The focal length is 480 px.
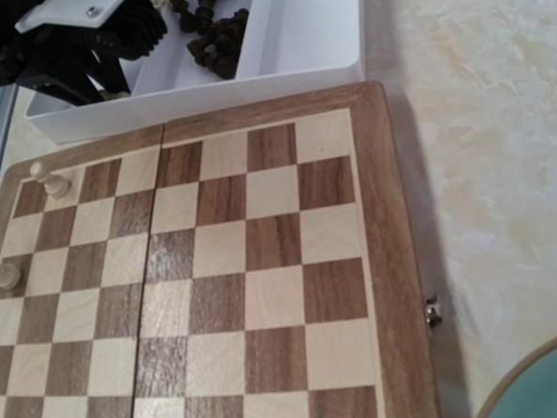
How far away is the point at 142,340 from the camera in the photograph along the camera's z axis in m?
0.238

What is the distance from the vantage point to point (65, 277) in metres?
0.272

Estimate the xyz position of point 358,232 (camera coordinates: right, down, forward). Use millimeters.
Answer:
(40, 12, 236)

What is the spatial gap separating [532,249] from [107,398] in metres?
0.232

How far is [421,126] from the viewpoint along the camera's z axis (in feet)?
0.941

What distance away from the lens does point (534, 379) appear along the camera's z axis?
15.2 cm

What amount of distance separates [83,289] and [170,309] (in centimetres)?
6.2

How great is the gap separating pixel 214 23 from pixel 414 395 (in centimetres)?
30.8

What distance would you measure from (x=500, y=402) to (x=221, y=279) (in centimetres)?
14.5

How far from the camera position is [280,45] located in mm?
355

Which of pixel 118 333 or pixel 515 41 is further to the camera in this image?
pixel 515 41

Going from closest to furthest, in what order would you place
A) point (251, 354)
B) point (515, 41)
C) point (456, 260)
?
point (251, 354) → point (456, 260) → point (515, 41)

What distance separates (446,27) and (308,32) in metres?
0.103

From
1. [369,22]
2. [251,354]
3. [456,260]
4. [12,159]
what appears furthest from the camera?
[12,159]

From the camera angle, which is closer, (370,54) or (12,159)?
(370,54)

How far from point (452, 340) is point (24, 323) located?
24.2 centimetres

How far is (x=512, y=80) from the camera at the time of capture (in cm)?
28.5

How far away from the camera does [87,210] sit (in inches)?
11.59

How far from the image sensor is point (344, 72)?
281 millimetres

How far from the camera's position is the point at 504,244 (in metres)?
0.236

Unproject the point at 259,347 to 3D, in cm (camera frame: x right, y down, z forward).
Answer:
(-0.9, 6.5, 22.0)

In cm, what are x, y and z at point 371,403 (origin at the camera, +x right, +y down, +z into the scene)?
(4.0, 8.3, 19.4)
